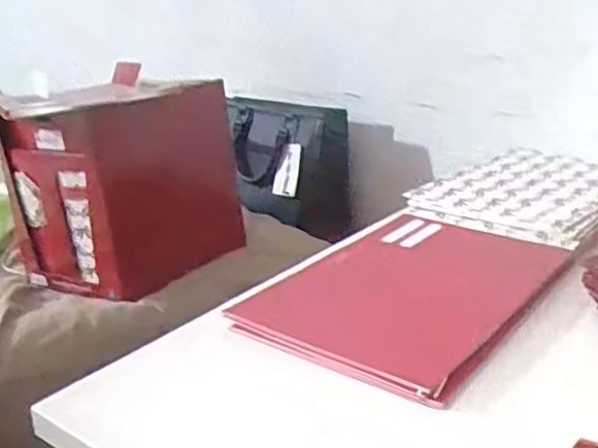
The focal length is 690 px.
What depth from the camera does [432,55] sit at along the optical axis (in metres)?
1.034

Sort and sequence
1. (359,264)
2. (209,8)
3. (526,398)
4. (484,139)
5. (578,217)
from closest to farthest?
1. (526,398)
2. (359,264)
3. (578,217)
4. (484,139)
5. (209,8)

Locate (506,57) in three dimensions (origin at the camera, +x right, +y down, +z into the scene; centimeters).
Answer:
(28.2, -22.7, 93.8)

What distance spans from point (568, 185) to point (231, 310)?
0.423 m

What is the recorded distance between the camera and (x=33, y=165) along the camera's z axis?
85.4 centimetres

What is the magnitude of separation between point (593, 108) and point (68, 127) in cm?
64.6

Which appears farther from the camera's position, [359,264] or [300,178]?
[300,178]

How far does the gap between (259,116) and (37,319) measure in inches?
22.29

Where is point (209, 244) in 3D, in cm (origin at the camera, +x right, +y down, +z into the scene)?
(-12.2, 2.8, 95.0)

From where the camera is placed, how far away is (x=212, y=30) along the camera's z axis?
1.199m

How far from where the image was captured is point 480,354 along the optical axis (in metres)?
0.474

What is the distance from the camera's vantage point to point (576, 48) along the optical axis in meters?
0.877

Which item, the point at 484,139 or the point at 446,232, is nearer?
the point at 446,232

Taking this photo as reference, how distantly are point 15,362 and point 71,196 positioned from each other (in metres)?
0.202

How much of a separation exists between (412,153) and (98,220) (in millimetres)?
521

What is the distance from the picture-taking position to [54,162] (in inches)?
33.50

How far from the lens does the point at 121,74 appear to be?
853 millimetres

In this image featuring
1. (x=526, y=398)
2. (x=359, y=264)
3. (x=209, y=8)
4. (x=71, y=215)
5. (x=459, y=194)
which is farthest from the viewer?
(x=209, y=8)

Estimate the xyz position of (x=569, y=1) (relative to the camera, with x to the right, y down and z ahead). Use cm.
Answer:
(33.9, -27.9, 86.5)

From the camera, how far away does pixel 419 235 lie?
64.7 cm

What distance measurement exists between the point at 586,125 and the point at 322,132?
0.395 m

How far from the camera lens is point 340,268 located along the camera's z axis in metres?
0.596
